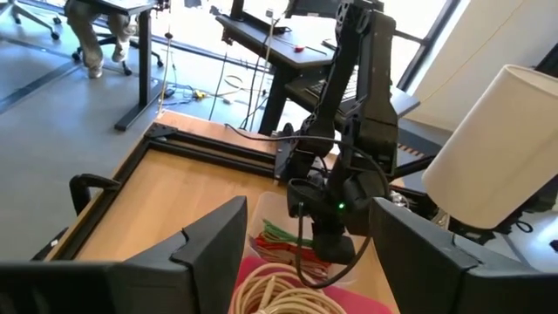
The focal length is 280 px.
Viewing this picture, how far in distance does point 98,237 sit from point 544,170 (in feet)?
2.336

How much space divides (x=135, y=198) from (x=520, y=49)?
3.802m

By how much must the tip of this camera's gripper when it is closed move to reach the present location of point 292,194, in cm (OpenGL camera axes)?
(0.7, -3.6, -34.9)

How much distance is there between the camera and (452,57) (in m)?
2.991

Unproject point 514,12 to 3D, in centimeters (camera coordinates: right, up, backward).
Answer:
(225.7, 142.5, -270.6)

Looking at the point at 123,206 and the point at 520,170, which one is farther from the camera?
the point at 123,206

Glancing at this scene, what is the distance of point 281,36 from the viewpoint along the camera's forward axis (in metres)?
1.153

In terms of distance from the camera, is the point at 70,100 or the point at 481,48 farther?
the point at 481,48

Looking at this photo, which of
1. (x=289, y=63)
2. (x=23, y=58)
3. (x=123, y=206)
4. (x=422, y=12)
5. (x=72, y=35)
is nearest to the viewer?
(x=123, y=206)

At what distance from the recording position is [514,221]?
0.766m

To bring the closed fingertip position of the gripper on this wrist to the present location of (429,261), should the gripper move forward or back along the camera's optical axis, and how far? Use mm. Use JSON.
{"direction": "back", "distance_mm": 40}

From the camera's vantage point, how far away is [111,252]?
1.479ft

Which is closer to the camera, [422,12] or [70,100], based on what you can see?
[70,100]

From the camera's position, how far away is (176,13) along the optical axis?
2966mm

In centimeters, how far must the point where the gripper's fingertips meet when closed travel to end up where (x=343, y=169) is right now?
32.7

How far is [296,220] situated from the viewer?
24.15 inches

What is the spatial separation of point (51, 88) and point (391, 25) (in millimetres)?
2491

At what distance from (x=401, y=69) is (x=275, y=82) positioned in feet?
9.493

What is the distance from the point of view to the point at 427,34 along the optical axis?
3150 millimetres

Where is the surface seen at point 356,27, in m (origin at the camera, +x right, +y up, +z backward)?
(0.128, 0.228, -0.483)

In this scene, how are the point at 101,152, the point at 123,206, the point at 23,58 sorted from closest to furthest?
the point at 123,206 < the point at 101,152 < the point at 23,58

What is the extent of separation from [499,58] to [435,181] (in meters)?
3.324

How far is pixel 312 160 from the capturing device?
0.673m

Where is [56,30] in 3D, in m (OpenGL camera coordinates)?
(-2.097, 1.199, -2.595)

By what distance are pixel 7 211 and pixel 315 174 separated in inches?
58.08

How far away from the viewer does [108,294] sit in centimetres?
3.6

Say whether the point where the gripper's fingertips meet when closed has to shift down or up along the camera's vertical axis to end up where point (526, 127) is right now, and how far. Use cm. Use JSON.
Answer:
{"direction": "up", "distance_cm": 6.6}
